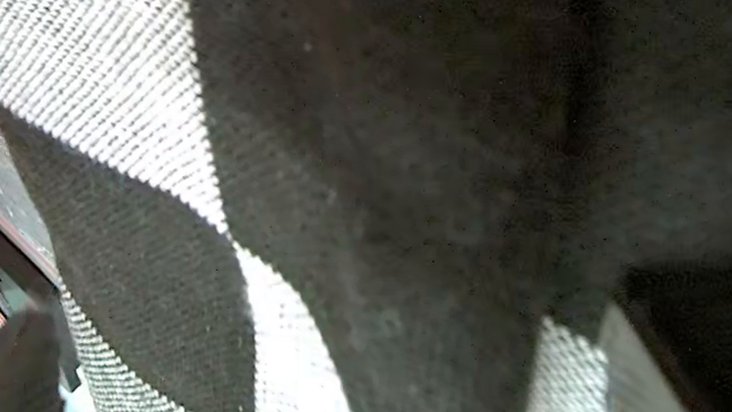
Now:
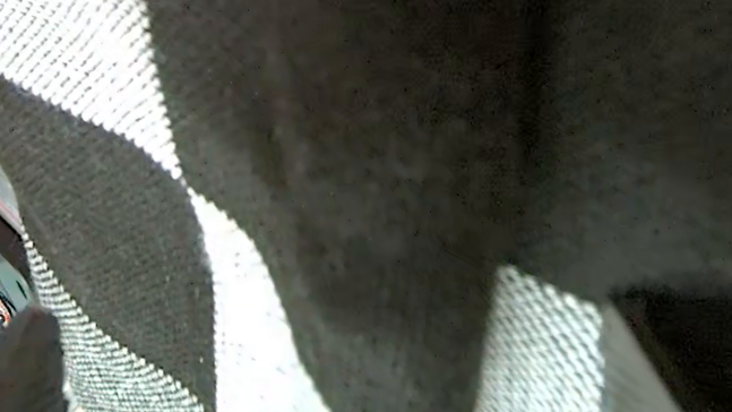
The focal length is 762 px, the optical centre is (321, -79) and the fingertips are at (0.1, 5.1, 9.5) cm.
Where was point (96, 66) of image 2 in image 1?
[145, 126]
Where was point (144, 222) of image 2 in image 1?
[185, 274]
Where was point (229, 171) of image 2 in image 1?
[277, 228]
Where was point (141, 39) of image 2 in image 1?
[193, 103]
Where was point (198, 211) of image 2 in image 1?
[242, 264]
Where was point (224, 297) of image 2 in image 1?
[267, 346]
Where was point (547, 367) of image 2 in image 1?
out of view
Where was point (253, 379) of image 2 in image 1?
out of view
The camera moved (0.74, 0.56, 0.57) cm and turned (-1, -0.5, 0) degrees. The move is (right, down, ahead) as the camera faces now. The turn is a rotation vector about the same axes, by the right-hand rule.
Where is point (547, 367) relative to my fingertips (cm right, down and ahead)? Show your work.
Match in image 1: out of view, so can't triangulate
Depth ≈ 10.7 cm
Right of the camera ≈ 3.2 cm
Down from the camera ≈ 5.9 cm
Offset = (right, down, depth) - fingertips = (3.2, 5.9, 10.7) - (0.1, 5.1, 9.5) = (3.1, 0.8, 1.2) cm
Between the fingers? maybe
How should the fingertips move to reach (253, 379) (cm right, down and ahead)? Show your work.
Match in image 1: out of view, so can't triangulate
Depth ≈ 13.7 cm
Right of the camera ≈ -1.2 cm
Down from the camera ≈ 7.7 cm
Offset = (right, down, depth) - fingertips = (-1.2, 7.7, 13.7) - (0.1, 5.1, 9.5) = (-1.3, 2.6, 4.2) cm
Between the fingers? no
